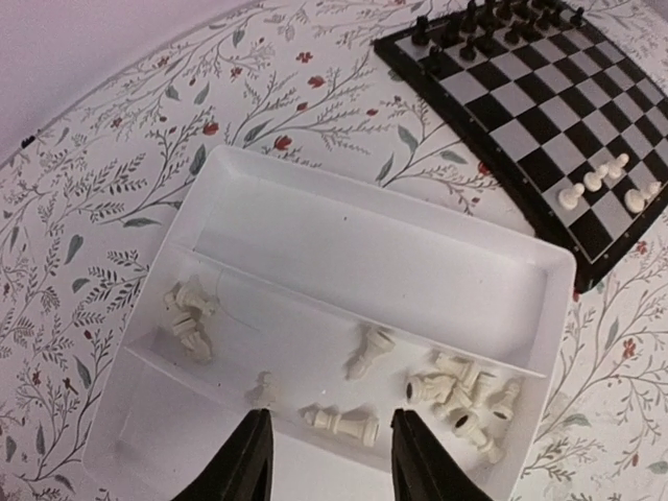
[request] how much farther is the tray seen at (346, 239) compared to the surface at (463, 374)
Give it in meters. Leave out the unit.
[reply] 0.05
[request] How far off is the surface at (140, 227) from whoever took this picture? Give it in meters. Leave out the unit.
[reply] 0.27
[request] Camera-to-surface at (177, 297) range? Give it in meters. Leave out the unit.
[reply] 0.24
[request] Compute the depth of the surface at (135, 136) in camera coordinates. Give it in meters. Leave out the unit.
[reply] 0.31
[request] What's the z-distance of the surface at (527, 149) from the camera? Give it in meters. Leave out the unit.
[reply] 0.24
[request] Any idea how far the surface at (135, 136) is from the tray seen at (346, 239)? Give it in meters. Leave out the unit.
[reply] 0.24
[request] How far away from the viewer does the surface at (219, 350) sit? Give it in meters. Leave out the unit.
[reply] 0.23
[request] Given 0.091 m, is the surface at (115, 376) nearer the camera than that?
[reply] no
